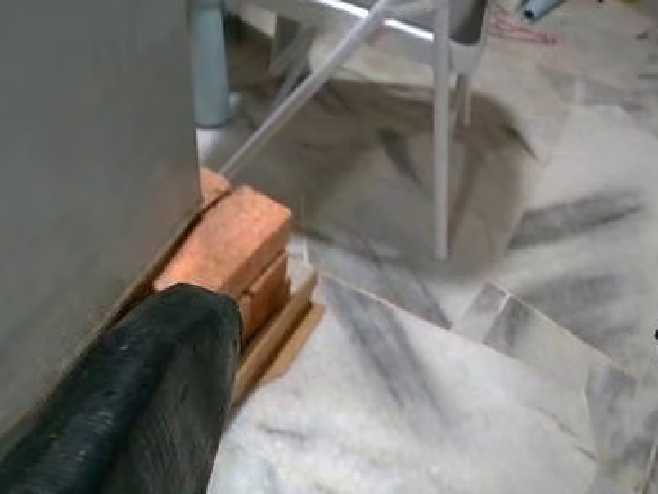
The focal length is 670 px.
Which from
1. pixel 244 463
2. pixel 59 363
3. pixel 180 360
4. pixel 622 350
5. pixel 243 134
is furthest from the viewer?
pixel 243 134

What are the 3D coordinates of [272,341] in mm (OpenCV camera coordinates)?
(-78, 135, 947)

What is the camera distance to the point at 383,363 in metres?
0.984

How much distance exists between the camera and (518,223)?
1.225 m

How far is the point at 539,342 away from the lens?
3.426ft

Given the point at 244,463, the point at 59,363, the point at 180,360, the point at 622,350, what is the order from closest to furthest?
the point at 180,360
the point at 59,363
the point at 244,463
the point at 622,350

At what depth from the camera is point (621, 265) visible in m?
1.184

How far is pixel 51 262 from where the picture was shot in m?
0.608

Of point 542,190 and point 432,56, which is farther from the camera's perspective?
point 542,190

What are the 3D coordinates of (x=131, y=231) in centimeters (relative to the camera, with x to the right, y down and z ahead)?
(-20.4, -1.5, 71.7)

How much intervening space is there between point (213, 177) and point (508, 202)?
24.01 inches

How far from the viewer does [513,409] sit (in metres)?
0.956

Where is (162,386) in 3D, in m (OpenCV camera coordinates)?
(-0.018, 0.015, 0.074)

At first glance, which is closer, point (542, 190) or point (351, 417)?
point (351, 417)

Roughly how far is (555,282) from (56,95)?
87.3 cm

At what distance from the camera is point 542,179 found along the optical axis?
51.89 inches

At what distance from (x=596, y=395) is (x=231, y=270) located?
0.597 meters

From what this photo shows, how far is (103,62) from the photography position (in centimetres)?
58.2

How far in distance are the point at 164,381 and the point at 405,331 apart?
97.2cm

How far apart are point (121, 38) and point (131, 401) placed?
582 millimetres

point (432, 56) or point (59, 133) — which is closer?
point (59, 133)

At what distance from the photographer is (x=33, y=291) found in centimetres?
59.8

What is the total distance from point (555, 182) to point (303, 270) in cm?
59.2
